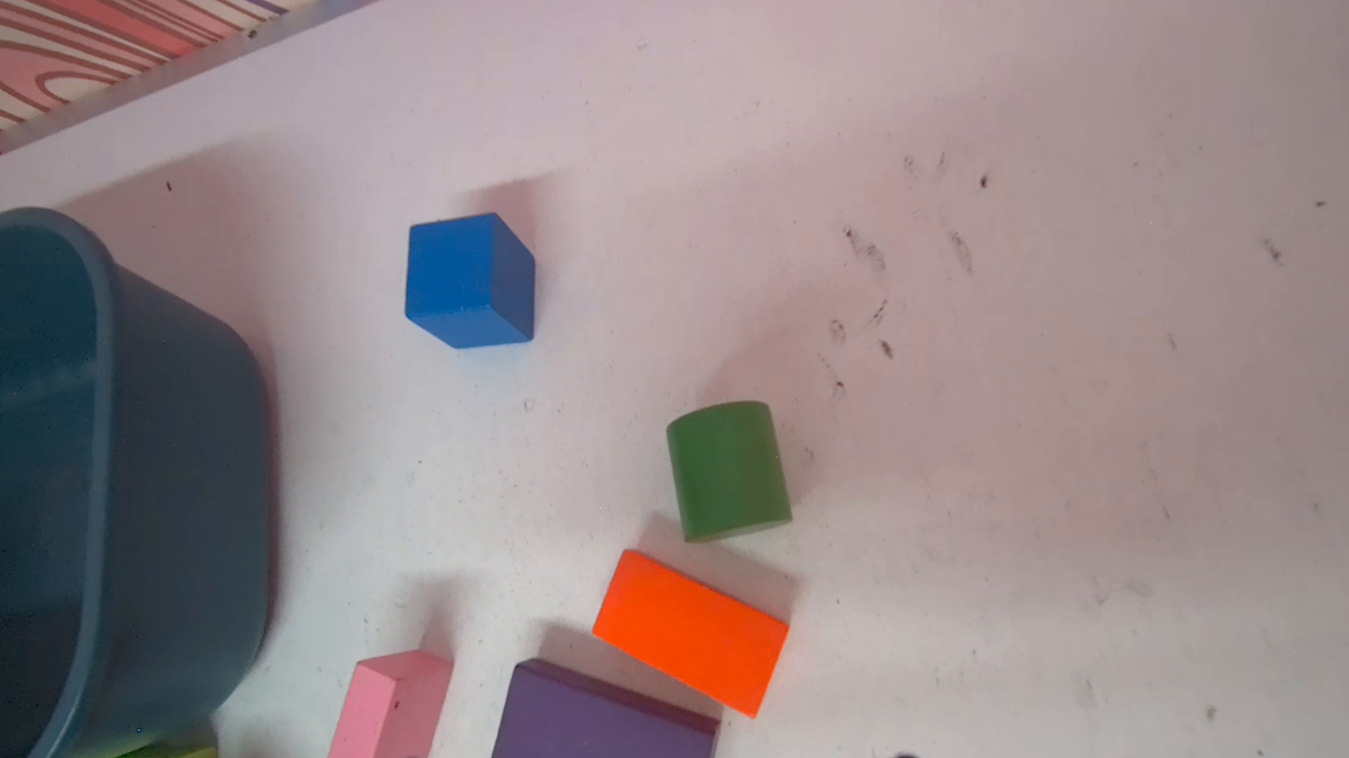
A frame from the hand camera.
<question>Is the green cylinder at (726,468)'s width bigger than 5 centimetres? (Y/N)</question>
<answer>N.</answer>
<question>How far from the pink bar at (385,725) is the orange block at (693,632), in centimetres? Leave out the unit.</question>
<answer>9.1</answer>
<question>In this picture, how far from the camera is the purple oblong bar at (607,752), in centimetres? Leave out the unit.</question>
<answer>16.7</answer>
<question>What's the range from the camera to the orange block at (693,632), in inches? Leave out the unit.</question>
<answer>6.5</answer>
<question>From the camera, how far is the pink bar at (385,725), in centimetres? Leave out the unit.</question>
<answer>17.0</answer>
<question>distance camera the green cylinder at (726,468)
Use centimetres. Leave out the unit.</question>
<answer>15.6</answer>
